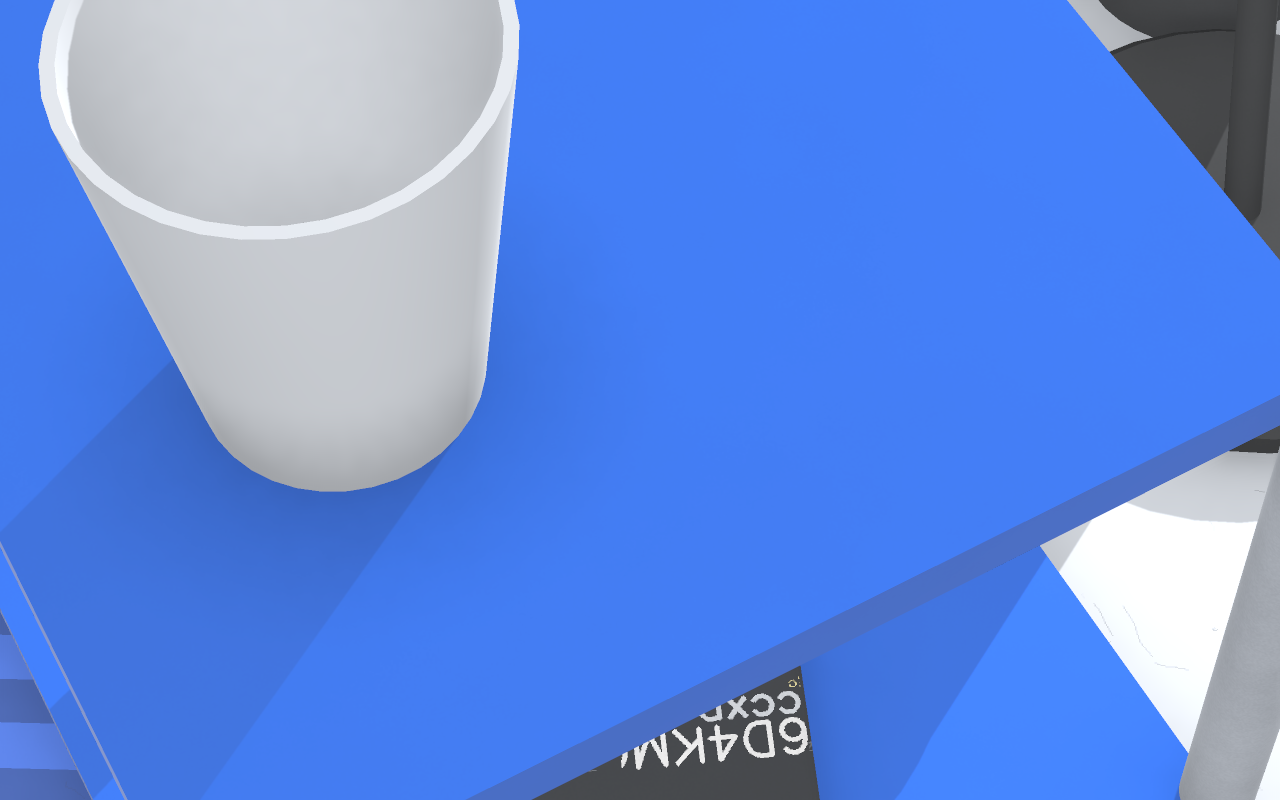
Measured point to point, the cup at pixel <291, 140> and the spot at <56, 255> are 0.070 m apart.
The spot at <761, 481> and the spot at <926, 261> are 0.068 m apart.
The camera is separated from the cup at pixel <291, 140> by 0.638 m.
